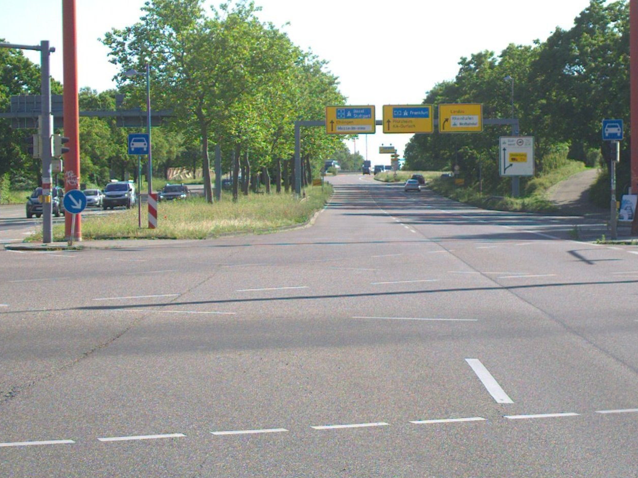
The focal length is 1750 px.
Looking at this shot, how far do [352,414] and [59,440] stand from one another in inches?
87.3

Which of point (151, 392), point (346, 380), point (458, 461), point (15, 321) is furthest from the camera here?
point (15, 321)

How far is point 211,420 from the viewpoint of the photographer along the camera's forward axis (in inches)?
463

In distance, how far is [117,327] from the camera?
62.3ft

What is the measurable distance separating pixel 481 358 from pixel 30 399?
465cm

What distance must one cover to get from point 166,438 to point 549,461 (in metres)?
2.39

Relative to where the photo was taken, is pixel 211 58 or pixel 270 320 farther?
pixel 211 58

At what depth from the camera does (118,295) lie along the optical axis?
80.3 ft

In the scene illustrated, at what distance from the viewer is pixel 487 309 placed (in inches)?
855

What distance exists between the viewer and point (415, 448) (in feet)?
34.8

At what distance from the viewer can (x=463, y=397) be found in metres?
13.0

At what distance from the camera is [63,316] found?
20497 millimetres

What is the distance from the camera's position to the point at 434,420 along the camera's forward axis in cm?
1176

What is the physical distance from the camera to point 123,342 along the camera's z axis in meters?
17.1

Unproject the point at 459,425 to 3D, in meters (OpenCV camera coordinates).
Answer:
(0.92, 1.22, 11.53)

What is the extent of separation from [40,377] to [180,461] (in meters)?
4.50

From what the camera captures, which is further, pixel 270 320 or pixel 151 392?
pixel 270 320

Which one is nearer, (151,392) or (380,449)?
(380,449)

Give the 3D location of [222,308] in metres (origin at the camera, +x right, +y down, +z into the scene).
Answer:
(-1.18, 0.85, 21.41)

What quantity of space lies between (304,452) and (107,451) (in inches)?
46.2

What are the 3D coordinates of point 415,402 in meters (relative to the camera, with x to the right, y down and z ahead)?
(0.70, 1.17, 12.71)

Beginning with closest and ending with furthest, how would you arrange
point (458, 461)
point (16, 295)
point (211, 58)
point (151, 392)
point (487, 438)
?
1. point (458, 461)
2. point (487, 438)
3. point (151, 392)
4. point (16, 295)
5. point (211, 58)

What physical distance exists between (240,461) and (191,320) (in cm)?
955
